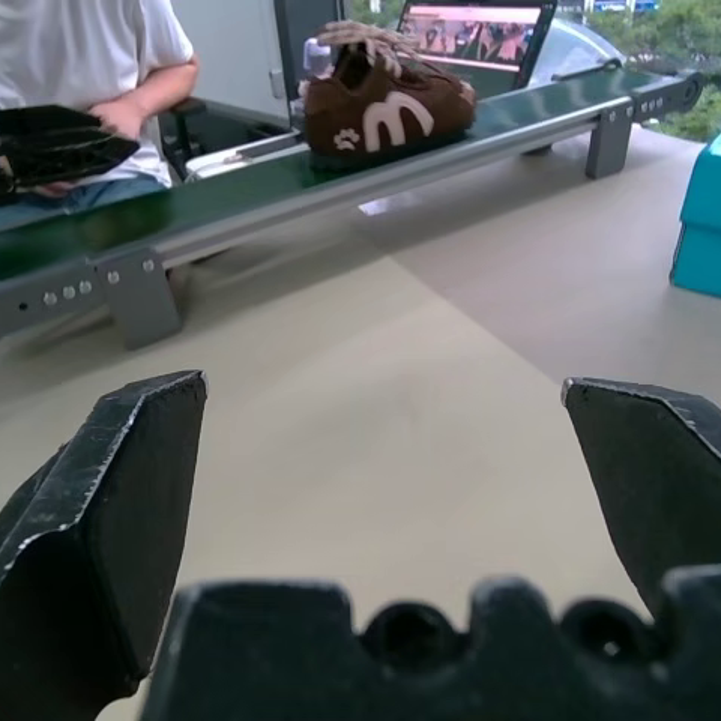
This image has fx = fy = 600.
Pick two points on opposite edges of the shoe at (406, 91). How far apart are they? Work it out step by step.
Real size ≈ 13.5 cm
Endpoints: (304, 98), (471, 88)
Size in pixels = √((471 − 304)² + (98 − 88)²) = 167 px
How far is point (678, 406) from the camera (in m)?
0.074
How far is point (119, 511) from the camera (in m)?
0.064
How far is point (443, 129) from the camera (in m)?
0.468
